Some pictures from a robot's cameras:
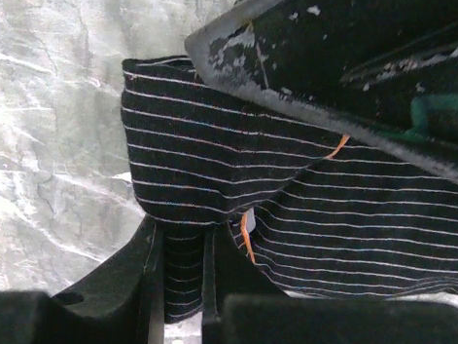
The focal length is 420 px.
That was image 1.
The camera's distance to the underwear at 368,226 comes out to 15.9 cm.
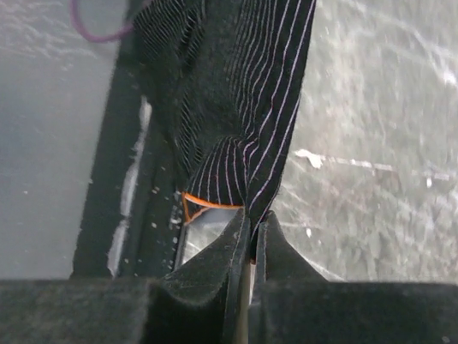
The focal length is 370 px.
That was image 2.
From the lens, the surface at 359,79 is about 41.2 cm away.
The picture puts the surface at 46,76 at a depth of 48.0 cm.
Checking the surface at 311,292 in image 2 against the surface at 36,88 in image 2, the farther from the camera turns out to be the surface at 36,88 in image 2.
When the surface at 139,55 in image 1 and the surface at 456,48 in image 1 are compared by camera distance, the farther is the surface at 139,55 in image 1.
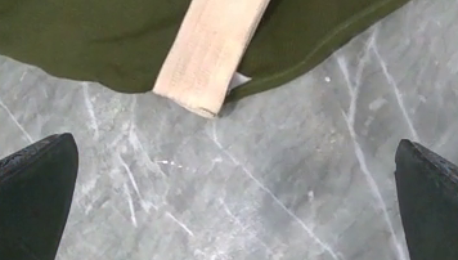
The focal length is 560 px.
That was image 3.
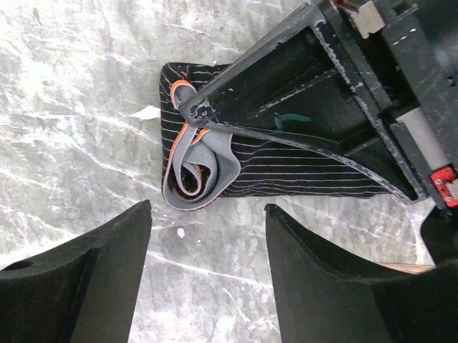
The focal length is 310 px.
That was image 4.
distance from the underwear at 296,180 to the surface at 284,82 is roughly 7.9 cm
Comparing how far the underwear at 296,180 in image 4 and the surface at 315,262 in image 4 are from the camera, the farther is the underwear at 296,180 in image 4.
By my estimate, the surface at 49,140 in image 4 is 18.1 cm from the camera.
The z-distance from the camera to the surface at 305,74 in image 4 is 13.6 cm.
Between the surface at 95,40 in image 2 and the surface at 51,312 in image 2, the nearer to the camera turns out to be the surface at 51,312 in image 2.
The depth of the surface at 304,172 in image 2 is 41.2 cm.
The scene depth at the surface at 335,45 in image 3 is 29.3 cm.
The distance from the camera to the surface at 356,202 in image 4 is 24.8 cm.
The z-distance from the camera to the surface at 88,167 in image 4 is 19.2 cm.
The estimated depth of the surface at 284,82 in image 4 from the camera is 14.1 cm.
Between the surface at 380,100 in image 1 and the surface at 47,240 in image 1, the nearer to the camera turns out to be the surface at 380,100 in image 1.
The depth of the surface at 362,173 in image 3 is 29.2 cm.
